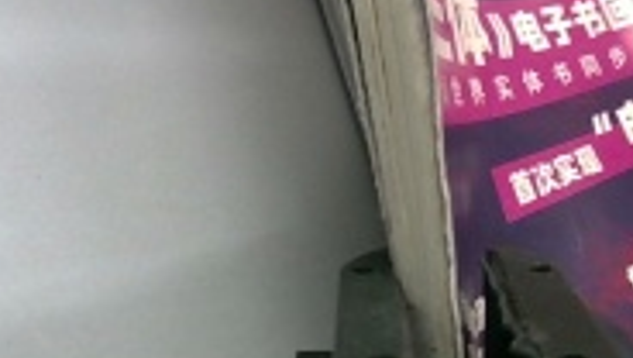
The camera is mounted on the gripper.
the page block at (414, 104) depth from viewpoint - 8.8 centimeters.
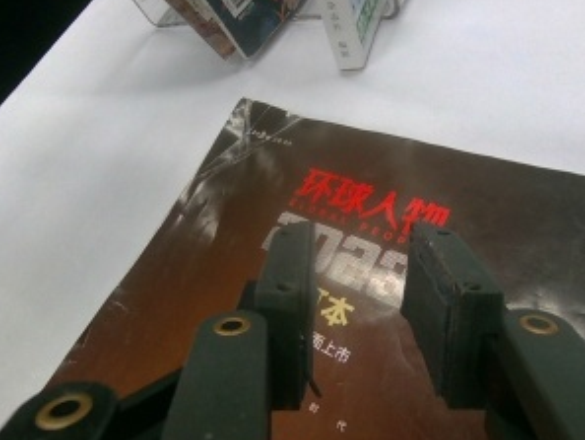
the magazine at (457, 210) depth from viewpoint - 18.1 centimeters.
